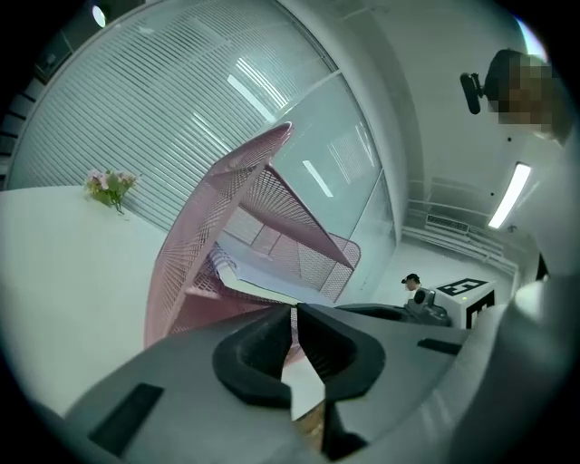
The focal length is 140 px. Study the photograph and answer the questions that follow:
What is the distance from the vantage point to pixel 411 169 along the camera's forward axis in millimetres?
1842

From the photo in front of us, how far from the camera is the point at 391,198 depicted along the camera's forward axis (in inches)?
63.31

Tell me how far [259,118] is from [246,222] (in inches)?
19.87

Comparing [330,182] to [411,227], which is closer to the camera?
[330,182]

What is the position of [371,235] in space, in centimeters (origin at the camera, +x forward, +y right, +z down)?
(151.4, 94.8, 0.8)

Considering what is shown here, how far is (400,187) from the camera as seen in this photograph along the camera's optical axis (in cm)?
176.7

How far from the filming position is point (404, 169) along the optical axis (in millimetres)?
1795

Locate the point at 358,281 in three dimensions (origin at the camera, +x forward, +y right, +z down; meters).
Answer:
(1.663, 0.879, 0.623)

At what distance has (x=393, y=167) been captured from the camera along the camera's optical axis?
1465 millimetres

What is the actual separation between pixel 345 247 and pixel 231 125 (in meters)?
0.64

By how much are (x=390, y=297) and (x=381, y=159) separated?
2553 millimetres

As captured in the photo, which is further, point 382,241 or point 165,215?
point 382,241

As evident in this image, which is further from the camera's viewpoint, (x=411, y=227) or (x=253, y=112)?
(x=411, y=227)

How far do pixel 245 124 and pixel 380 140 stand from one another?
140.1cm

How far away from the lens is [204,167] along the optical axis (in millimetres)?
460

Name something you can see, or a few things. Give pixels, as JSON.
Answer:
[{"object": "organizer", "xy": [227, 236]}, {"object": "notebook", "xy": [257, 277]}]

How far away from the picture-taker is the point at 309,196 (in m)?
0.82

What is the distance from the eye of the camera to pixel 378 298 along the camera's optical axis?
2.38 meters
